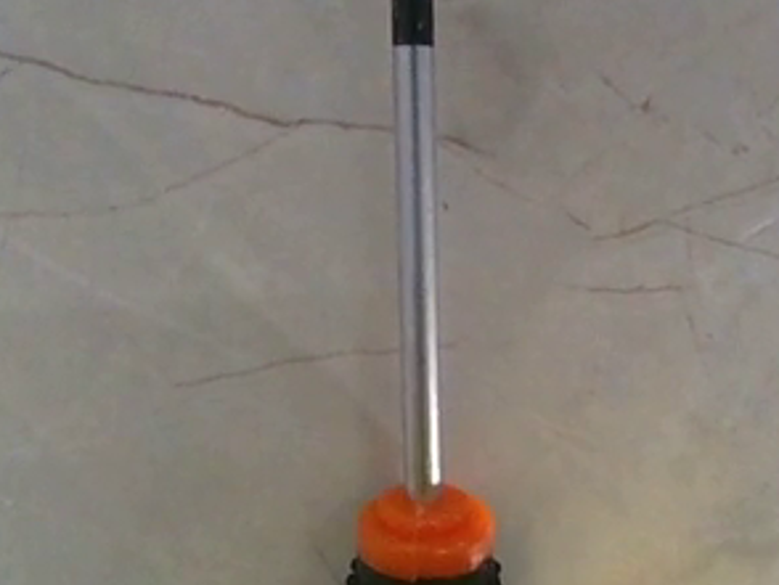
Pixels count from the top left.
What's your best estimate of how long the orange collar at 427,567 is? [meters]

Approximately 0.011 meters

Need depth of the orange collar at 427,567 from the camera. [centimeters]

Approximately 8.2 centimeters

